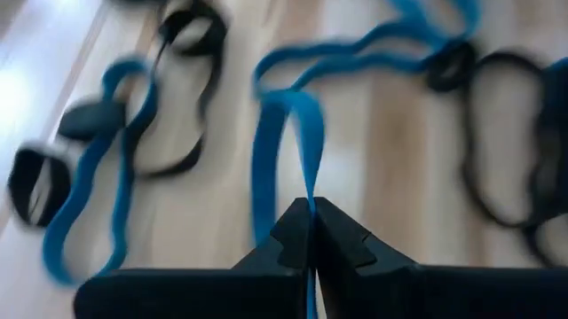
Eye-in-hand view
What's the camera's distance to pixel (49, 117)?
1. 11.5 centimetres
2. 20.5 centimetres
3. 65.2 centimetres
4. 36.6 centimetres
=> 2
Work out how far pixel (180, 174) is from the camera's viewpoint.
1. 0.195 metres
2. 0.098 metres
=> 1
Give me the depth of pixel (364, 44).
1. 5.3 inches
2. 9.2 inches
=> 2
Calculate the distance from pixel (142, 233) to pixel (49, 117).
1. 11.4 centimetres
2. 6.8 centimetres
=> 1
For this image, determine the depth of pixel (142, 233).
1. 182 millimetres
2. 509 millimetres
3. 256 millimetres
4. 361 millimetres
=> 1
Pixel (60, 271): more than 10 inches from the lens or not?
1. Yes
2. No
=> 2
